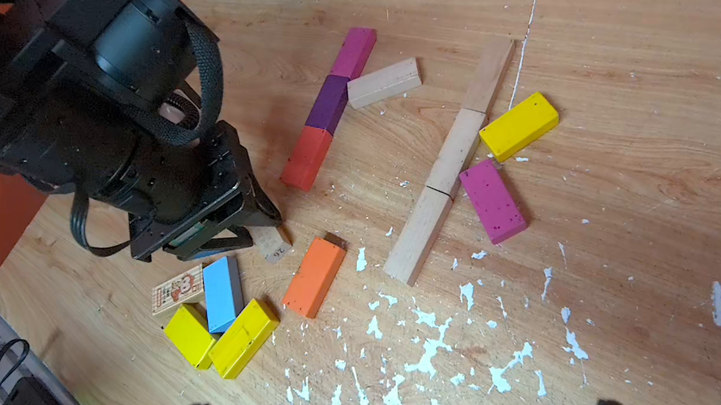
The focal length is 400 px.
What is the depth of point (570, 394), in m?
0.260
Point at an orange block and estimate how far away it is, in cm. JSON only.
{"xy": [323, 257], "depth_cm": 34.6}
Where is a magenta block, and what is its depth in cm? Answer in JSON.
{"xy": [484, 186], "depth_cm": 31.9}
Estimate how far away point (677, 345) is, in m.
0.251
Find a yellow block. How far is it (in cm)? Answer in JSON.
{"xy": [531, 117], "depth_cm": 33.0}
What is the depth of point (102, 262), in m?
0.456
